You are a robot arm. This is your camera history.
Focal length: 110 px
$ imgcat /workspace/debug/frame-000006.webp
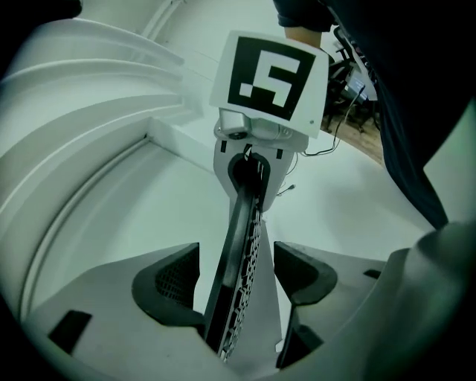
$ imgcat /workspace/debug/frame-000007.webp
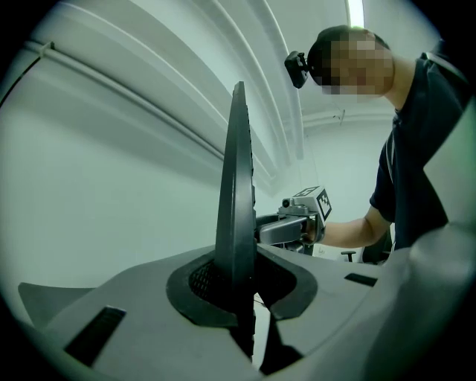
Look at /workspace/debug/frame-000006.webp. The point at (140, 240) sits 39.5 centimetres from the camera.
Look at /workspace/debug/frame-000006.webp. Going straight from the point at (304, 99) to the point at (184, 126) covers 110.0 centimetres.
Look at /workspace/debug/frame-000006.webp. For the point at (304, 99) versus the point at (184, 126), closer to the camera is the point at (304, 99).
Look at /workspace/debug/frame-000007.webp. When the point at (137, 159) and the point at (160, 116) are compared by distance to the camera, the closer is the point at (137, 159).
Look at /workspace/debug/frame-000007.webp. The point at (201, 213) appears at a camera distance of 74.4 centimetres.
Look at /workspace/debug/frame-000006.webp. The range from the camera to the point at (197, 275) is 8.9 centimetres.
